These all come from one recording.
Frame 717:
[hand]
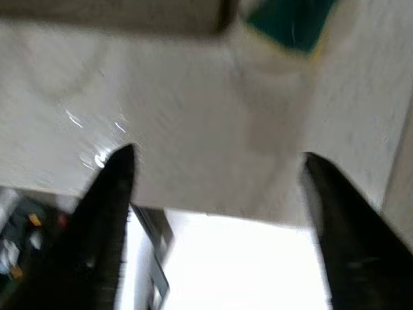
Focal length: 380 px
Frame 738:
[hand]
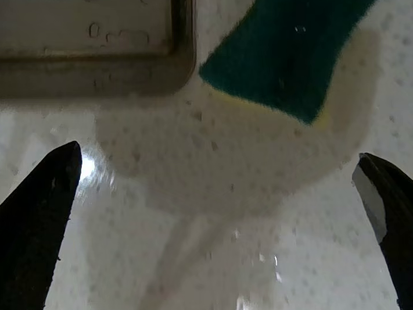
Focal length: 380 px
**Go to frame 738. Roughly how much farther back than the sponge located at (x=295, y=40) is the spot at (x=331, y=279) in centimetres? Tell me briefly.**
3.8 cm farther.

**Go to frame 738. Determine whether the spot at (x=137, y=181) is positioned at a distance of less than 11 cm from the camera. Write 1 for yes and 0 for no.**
0

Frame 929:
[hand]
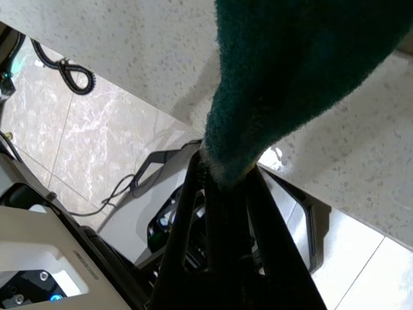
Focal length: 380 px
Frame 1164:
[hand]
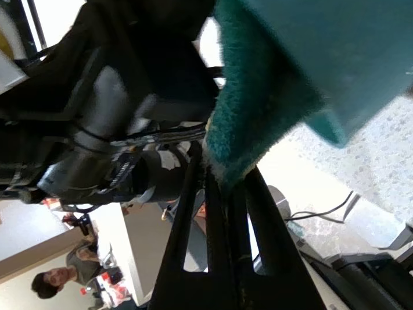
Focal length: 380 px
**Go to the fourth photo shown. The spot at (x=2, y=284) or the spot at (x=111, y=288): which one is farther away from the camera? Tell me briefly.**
Farther: the spot at (x=2, y=284)

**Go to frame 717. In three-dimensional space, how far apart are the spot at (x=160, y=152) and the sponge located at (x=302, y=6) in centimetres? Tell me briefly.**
11.4 cm or so.

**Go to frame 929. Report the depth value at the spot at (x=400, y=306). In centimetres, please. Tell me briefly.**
107.0 cm, roughly.

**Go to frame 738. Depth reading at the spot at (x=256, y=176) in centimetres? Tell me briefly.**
Roughly 15.4 cm.

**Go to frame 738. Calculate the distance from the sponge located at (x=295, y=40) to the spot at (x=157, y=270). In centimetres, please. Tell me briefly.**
About 10.8 cm, straight-line.

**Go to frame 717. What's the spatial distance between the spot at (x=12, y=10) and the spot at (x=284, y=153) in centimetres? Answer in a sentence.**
I get 18.6 cm.

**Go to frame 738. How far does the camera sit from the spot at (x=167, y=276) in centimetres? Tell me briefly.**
Looks like 16.4 cm.

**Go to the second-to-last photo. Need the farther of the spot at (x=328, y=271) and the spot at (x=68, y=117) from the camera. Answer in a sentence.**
The spot at (x=68, y=117) is the farther one.

